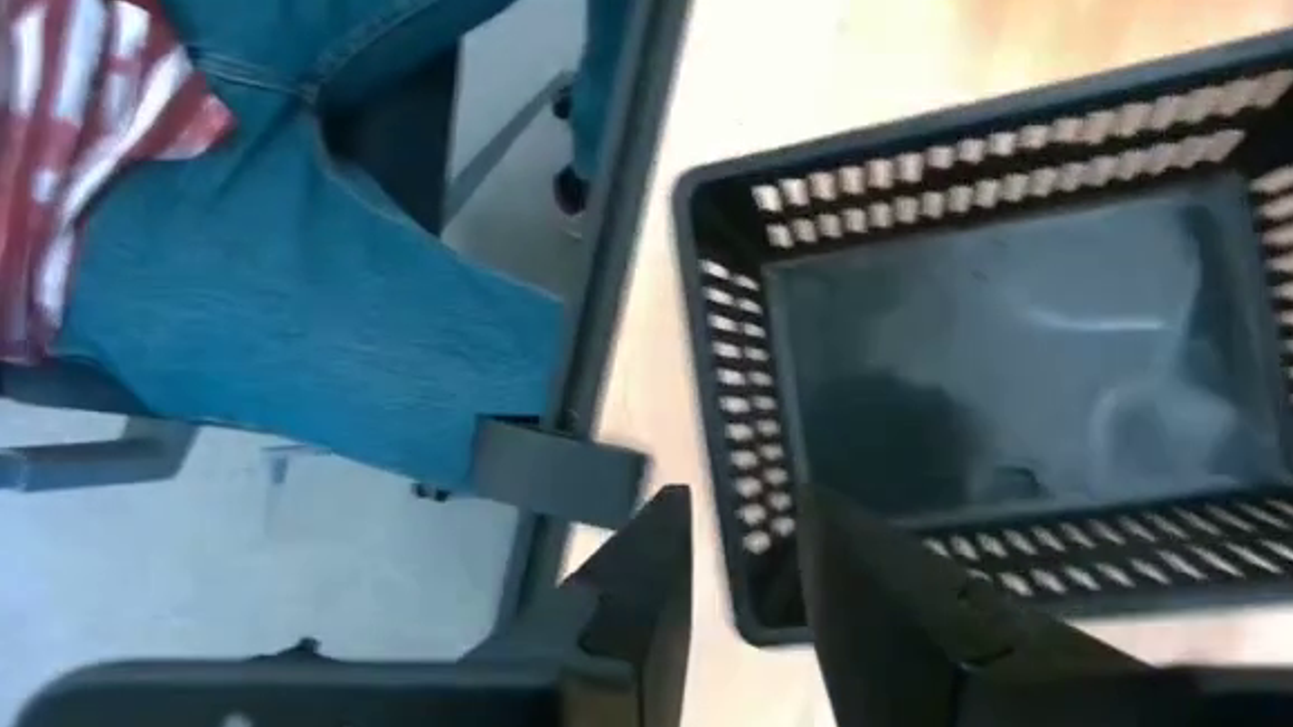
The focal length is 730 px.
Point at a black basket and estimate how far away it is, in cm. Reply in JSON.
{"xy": [1036, 291], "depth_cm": 19.9}
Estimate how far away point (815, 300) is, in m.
0.21
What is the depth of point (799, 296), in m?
0.21
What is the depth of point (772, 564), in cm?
17.6
